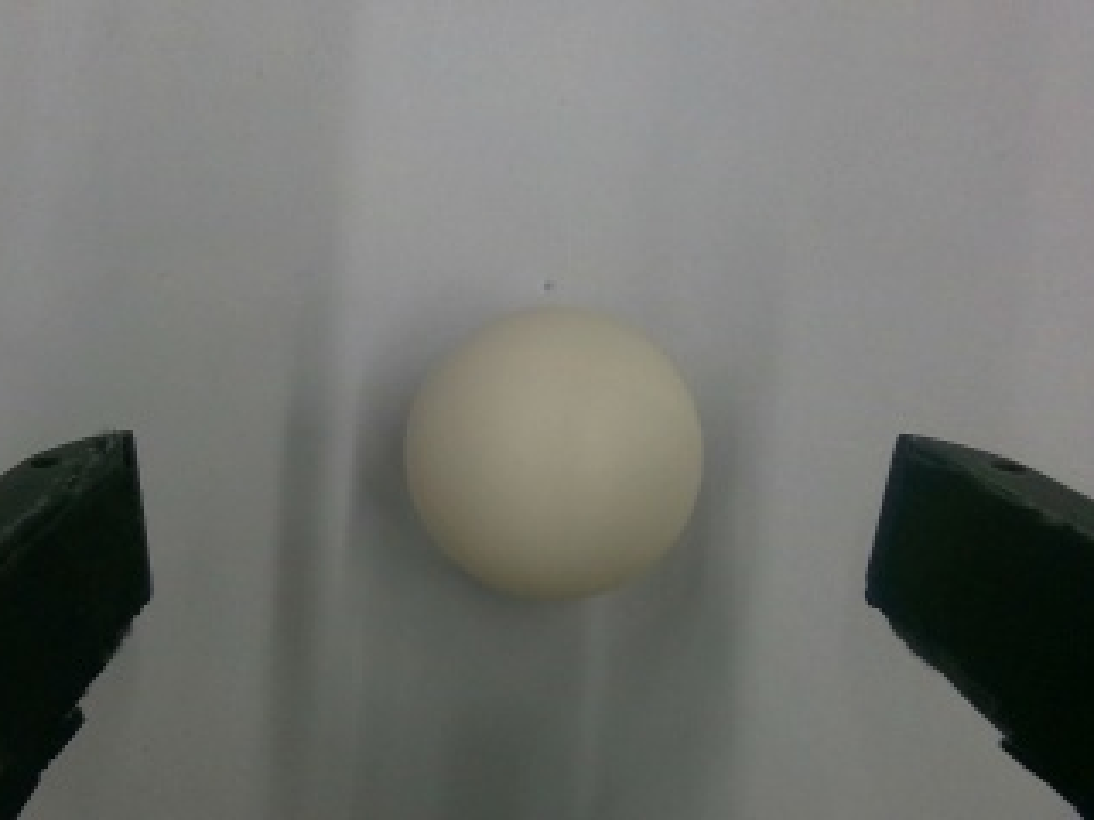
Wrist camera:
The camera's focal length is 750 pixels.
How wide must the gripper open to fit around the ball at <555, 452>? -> about 3.8 cm
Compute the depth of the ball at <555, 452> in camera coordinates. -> about 8.8 cm
